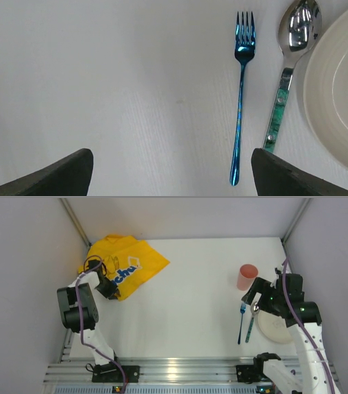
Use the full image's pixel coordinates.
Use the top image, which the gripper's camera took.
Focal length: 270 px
[request] Is the fork at 239,100 beyond where the jaws end up after a 30 cm advance along their pointing direction?
[reply] nope
[request] Is the spoon at 288,65 left or right of the gripper, and by how much?
[reply] 12.9 cm to the right
[request] Would the hand remain short of the spoon at 288,65 following a 26 cm forward move along its axis?
[reply] nope
